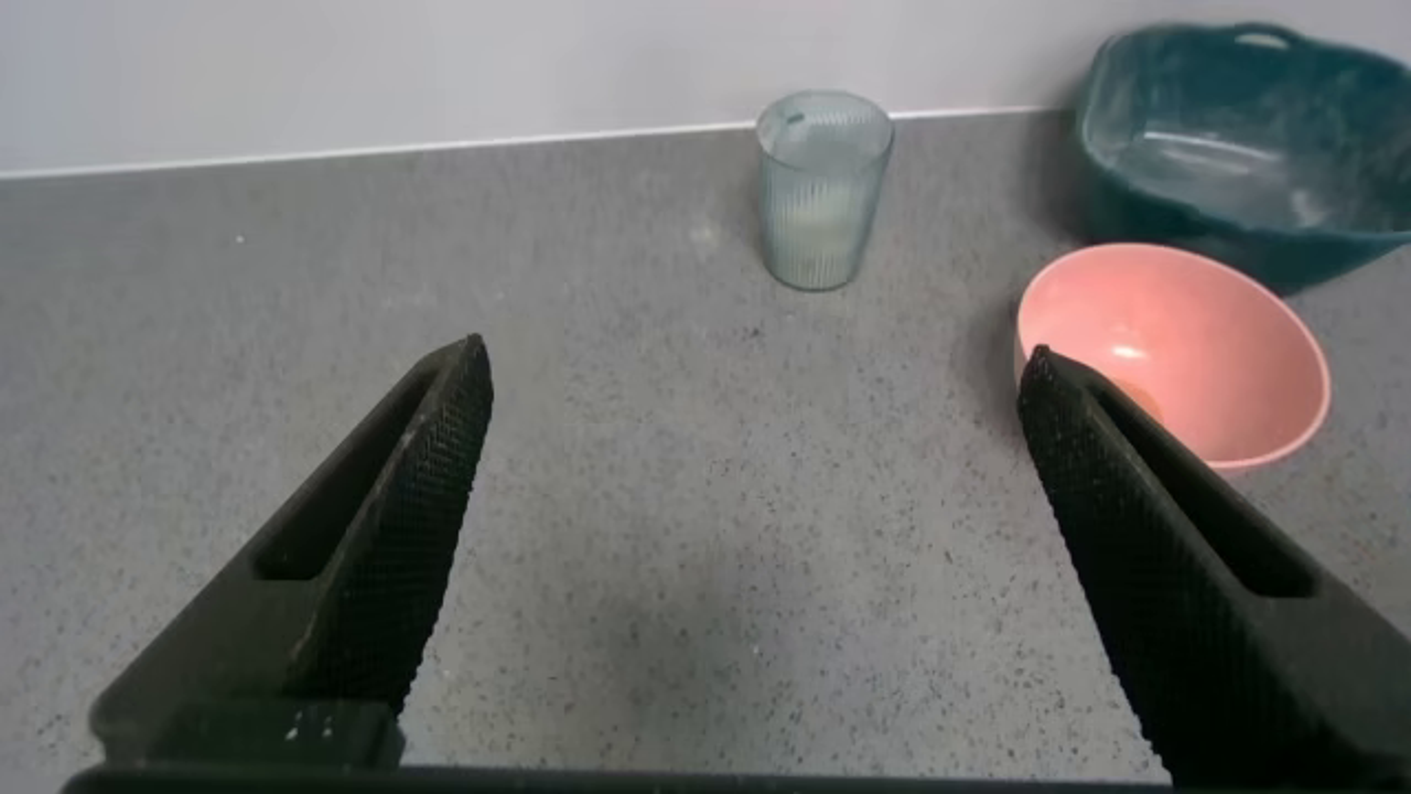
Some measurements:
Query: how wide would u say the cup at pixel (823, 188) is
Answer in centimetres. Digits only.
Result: 7.2
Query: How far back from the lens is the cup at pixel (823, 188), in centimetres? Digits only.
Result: 41.8
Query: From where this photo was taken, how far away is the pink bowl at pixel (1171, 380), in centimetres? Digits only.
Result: 41.6
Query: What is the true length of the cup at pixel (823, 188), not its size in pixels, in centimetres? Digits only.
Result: 13.0
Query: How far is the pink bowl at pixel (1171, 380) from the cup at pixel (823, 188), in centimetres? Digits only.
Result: 23.4
